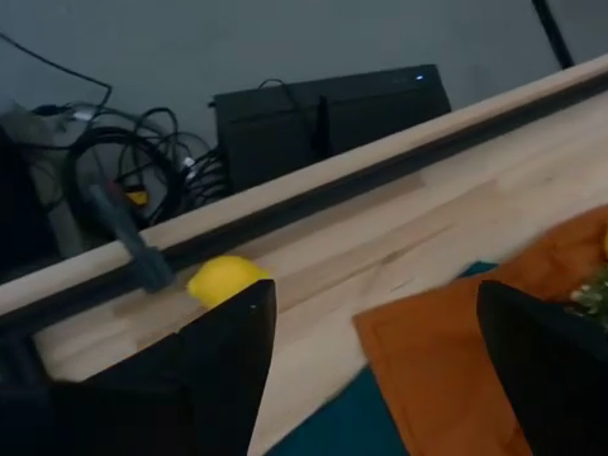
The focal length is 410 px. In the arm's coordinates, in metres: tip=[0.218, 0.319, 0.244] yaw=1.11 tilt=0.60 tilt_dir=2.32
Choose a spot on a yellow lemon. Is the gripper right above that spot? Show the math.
Yellow lemon: pixel (227, 278)
Where the gripper would land: (286, 313)
Error right in the image ≈ -0.048 m
Error up in the image ≈ 0.025 m
Image right, in the arm's axes = (cos(yaw), sin(yaw)) = (cos(1.11), sin(1.11)) = (0.445, 0.896)
Image up, in the arm's axes = (-sin(yaw), cos(yaw)) = (-0.896, 0.445)
Move = error right × image right + error up × image up = -0.048 × (0.445, 0.896) + 0.025 × (-0.896, 0.445) = (-0.044, -0.032) m
Target = tip + move = (0.218, 0.319) + (-0.044, -0.032) = (0.174, 0.287) m
Distance to move = √((-0.044)² + (-0.032)²) = 0.054 m
Lined up (within 0.02 m)? 0.054 ≥ 0.02, so no
